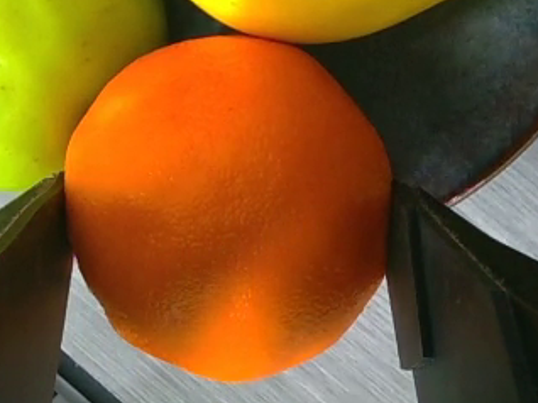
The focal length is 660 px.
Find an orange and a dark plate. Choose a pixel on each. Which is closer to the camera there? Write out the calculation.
Orange: pixel (229, 205), depth ≈ 11.8 cm
Dark plate: pixel (537, 41), depth ≈ 14.5 cm
Depths: 11.8 < 14.5
Closer to the camera: orange
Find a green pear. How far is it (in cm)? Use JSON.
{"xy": [4, 65], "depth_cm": 14.2}
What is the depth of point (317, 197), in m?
0.121
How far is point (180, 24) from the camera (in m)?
0.187
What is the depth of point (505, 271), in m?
0.094
